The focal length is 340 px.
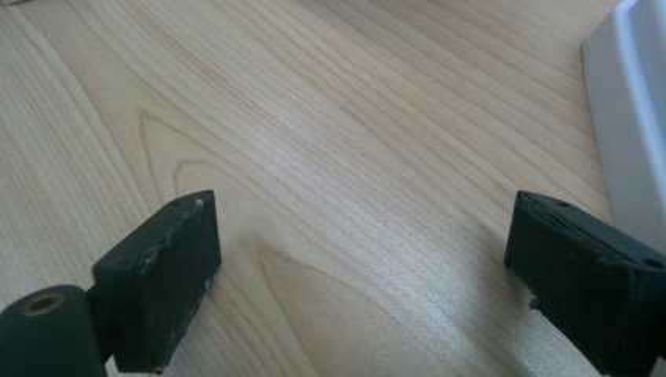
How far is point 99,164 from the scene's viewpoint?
11.9 centimetres

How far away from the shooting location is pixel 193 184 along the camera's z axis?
0.115 meters

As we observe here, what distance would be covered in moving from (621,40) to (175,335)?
0.168 m

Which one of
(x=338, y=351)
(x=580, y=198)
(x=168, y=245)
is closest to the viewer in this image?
(x=168, y=245)

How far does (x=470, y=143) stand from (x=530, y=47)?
6.1 centimetres

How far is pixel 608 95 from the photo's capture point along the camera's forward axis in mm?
121

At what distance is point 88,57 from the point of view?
5.68 inches

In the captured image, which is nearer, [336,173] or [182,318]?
[182,318]

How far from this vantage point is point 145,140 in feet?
0.405

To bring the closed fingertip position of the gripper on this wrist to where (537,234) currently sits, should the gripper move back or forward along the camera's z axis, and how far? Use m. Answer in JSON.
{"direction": "back", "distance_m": 0.036}

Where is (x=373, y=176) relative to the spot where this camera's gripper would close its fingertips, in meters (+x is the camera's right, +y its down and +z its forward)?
(0.005, -0.010, 0.004)

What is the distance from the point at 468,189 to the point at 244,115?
8.5 centimetres

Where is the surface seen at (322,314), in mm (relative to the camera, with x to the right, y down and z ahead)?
(-3, 36, 95)

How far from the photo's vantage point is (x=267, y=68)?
0.460ft

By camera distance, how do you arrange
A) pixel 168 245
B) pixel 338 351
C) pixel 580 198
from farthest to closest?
pixel 580 198, pixel 338 351, pixel 168 245

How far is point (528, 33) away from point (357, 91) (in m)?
0.084

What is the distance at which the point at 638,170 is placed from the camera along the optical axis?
10.3 cm

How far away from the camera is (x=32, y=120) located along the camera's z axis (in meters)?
0.128

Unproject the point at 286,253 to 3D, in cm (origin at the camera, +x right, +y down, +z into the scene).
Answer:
(-1.4, 2.0, 10.4)

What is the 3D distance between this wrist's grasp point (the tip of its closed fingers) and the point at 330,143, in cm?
2.6

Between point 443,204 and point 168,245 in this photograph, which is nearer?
point 168,245

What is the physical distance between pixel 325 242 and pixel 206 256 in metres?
0.037

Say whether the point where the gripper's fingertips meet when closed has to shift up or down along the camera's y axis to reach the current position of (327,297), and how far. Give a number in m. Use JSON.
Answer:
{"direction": "down", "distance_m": 0.025}

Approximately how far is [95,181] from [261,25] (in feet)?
0.307

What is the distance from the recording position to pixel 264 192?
11.4 cm

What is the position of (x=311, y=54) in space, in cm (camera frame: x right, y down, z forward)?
(-0.9, -5.7, 14.4)

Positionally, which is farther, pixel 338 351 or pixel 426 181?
pixel 426 181
